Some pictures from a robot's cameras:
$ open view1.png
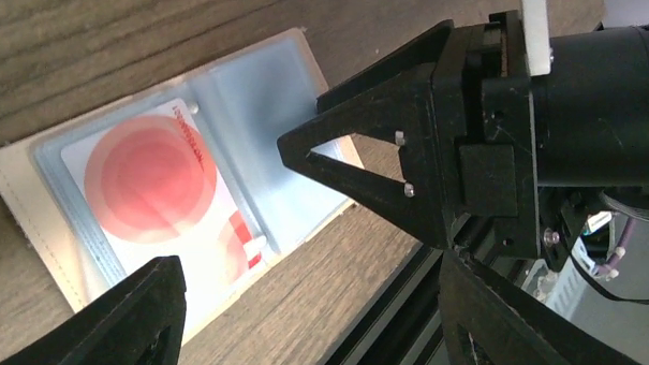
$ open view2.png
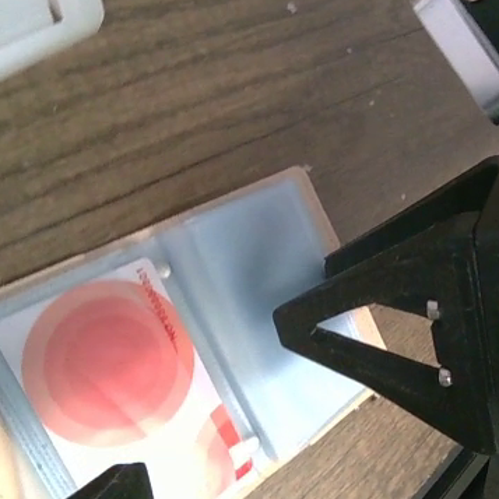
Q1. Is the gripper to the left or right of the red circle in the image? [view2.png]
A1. right

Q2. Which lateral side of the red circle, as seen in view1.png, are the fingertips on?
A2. right

